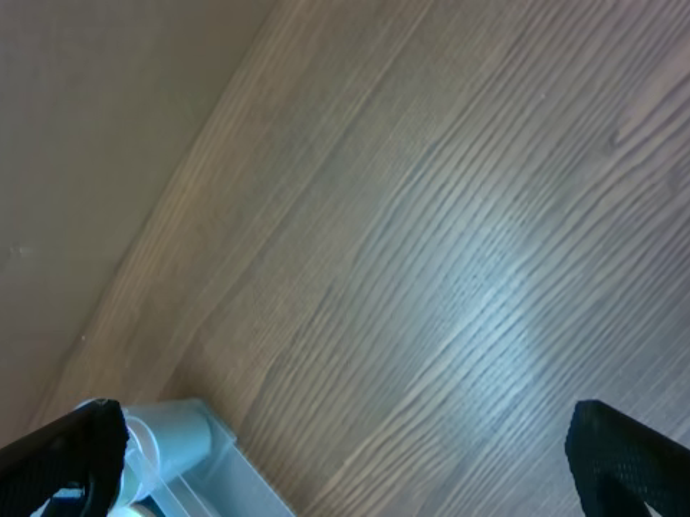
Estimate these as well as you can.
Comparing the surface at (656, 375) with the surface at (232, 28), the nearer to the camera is the surface at (656, 375).
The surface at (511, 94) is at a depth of 40.0 centimetres.
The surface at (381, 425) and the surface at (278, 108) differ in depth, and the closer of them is the surface at (381, 425).
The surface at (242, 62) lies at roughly 52.6 centimetres from the camera.
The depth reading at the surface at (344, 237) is 45.7 centimetres.
